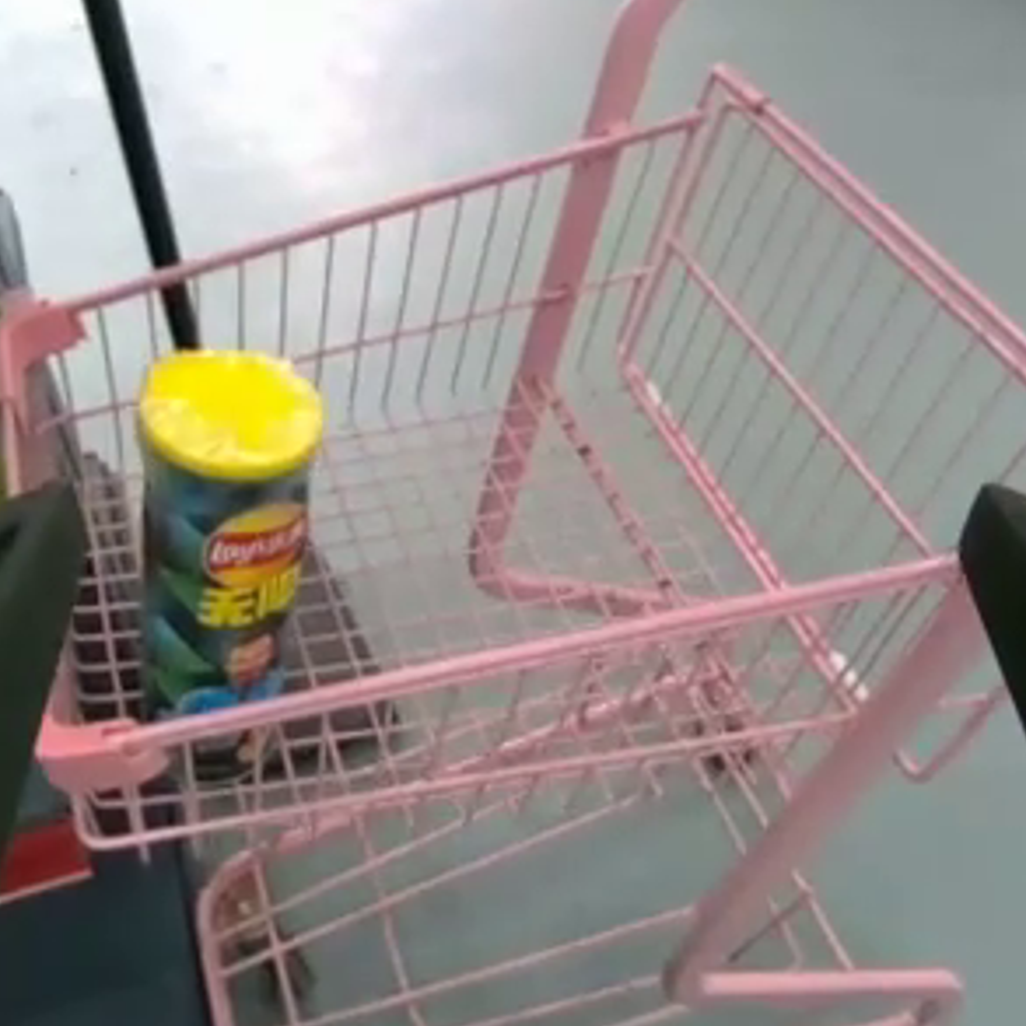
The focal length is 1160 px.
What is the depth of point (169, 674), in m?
0.51
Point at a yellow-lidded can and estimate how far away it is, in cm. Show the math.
Position in the image: (229, 400)
Edge pixels: (143, 536), (308, 533)
Apparent span = √((308 − 143)² + (536 − 533)²) = 165 px
Actual span ≈ 6.5 cm
Distance from the camera = focal length × actual span / apparent span = 1160 × 6.5 / 165 = 45.7 cm
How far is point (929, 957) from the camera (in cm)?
113.8
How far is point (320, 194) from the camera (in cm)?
208.6
